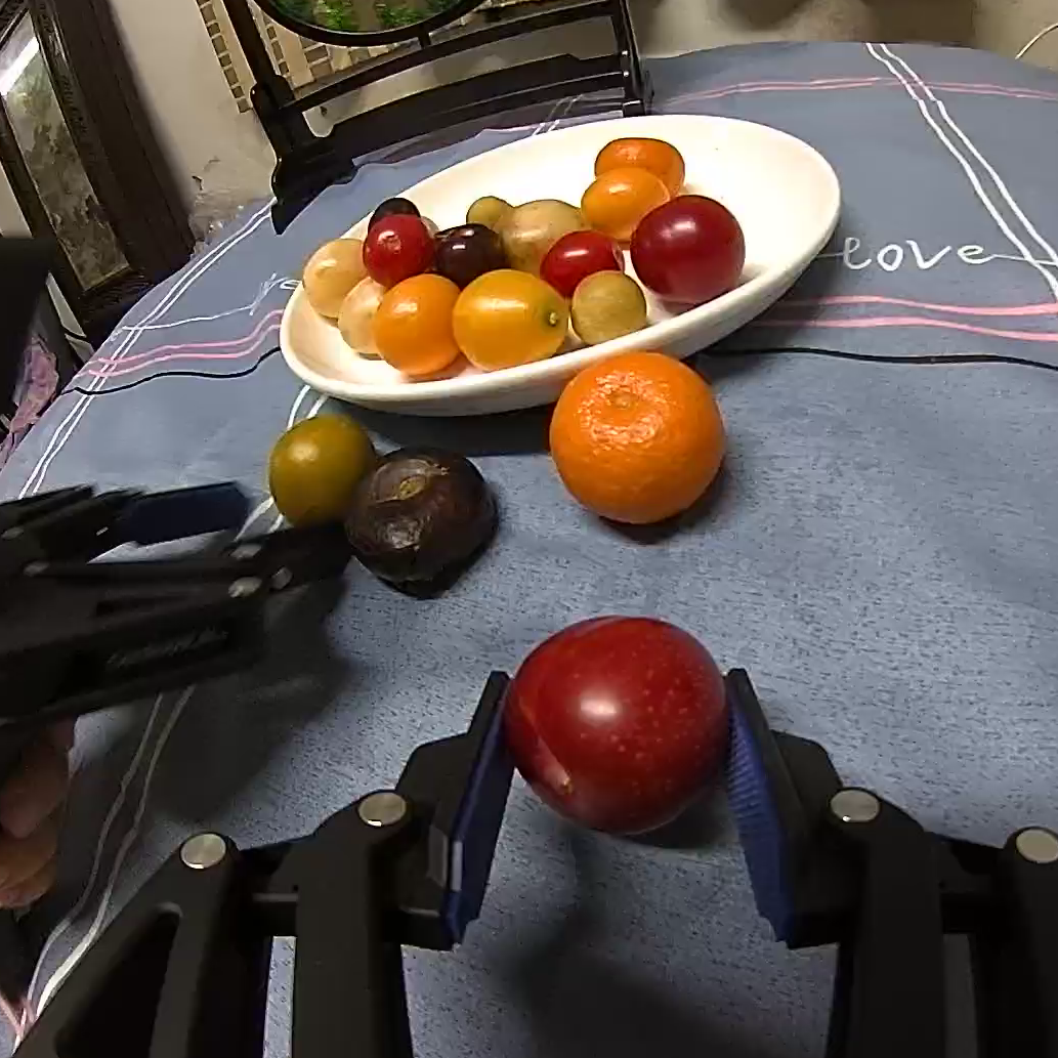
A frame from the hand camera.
width of the glossy dark red plum at column 616, row 709 in scene: 1.4 inches.
the round orange at column 638, row 435 measured width: 1.7 inches.
estimated depth of the round orange at column 638, row 435: 5.9 inches.
